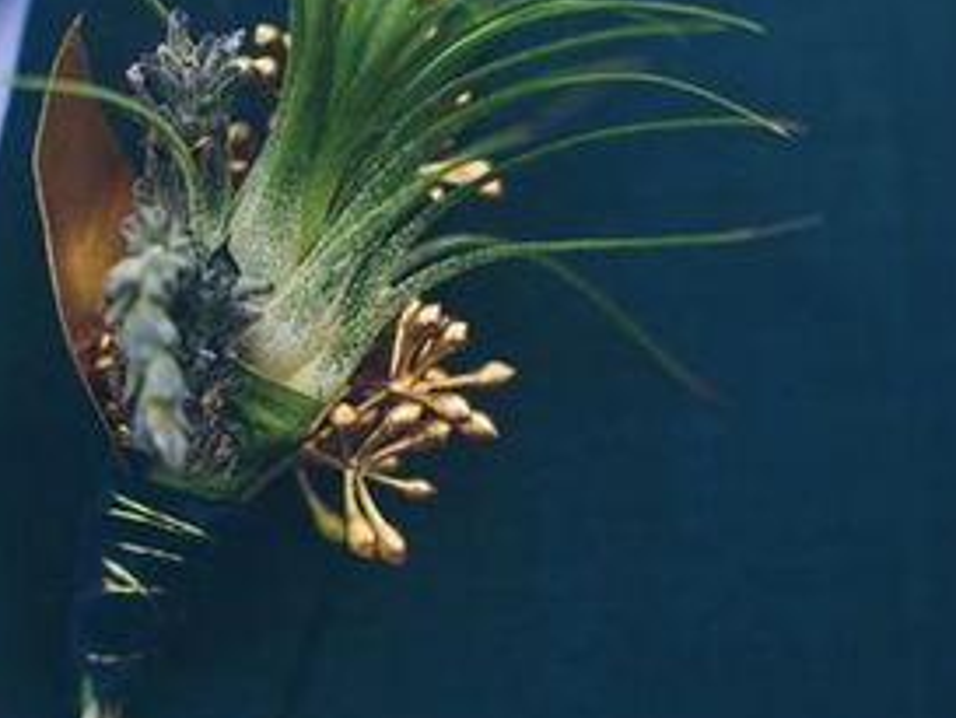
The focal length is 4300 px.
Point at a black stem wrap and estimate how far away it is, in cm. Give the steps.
Pixel: (138, 579)
Edges: (96, 695), (169, 488)
Apparent span = √((169 − 96)² + (695 − 488)²) = 219 px
Actual span ≈ 3.5 cm
Depth = focal length × actual span / apparent span = 4300 × 3.5 / 219 = 68.7 cm
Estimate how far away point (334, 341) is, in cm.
66.7
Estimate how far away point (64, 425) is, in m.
0.72
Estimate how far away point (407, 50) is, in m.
0.66
